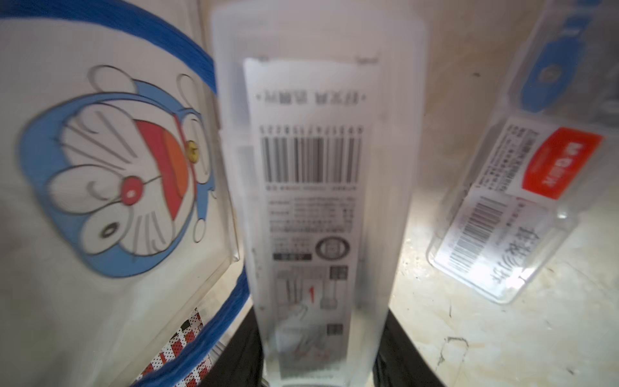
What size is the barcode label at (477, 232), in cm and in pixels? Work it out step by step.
True size: about 4.1 cm
Endpoints: (458, 270), (494, 200)
Size in the image = sqrt((494 - 458)^2 + (270 - 200)^2) = 79 px
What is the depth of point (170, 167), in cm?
18.1
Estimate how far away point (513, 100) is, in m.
0.09
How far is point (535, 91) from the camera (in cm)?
8.4
